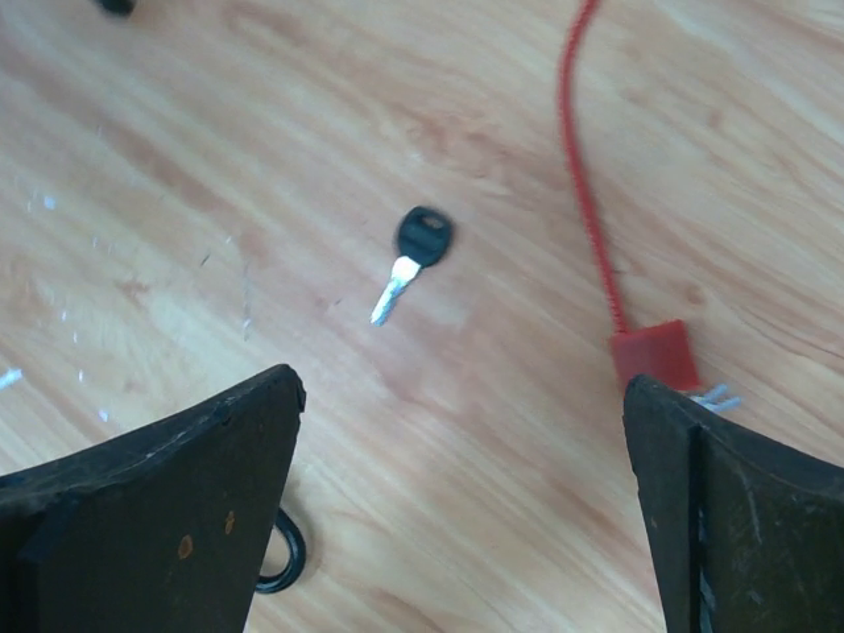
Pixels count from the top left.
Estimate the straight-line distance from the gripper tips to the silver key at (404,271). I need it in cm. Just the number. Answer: 14.3
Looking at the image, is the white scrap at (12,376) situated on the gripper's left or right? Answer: left
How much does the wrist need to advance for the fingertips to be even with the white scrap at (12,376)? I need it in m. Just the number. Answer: 0.094
